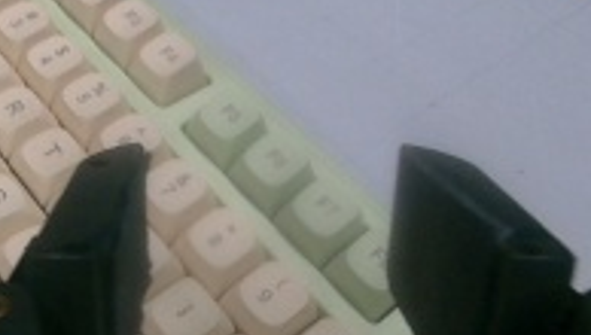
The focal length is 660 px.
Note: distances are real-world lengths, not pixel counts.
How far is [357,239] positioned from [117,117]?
7.3cm

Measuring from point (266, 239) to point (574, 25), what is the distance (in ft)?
0.752

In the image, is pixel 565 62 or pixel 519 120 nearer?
pixel 519 120

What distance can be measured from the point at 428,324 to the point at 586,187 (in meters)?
0.188

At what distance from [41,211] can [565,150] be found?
0.661 feet

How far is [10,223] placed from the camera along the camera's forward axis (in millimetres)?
153

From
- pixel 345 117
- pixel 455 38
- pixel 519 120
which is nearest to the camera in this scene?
pixel 345 117

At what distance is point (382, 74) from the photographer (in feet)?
0.900

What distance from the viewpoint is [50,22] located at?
194 millimetres

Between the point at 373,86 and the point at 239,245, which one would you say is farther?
the point at 373,86

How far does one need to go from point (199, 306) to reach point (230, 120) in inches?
2.18

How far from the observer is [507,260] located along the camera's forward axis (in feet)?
0.254

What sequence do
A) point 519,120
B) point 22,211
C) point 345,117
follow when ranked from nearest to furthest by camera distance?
1. point 22,211
2. point 345,117
3. point 519,120

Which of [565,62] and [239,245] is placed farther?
[565,62]

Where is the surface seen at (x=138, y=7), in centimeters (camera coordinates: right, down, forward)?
(-4.9, -4.9, 20.1)

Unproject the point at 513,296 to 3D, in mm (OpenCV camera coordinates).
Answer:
(24, 15, 78)

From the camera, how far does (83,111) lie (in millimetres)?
176

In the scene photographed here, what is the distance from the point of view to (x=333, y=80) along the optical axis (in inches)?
10.40

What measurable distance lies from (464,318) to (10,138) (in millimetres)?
132

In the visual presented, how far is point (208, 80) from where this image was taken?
0.658 feet

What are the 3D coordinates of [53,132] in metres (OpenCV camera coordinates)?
(-0.065, -0.009, 0.172)

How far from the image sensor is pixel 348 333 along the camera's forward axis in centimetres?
15.2

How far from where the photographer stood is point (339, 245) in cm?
16.7
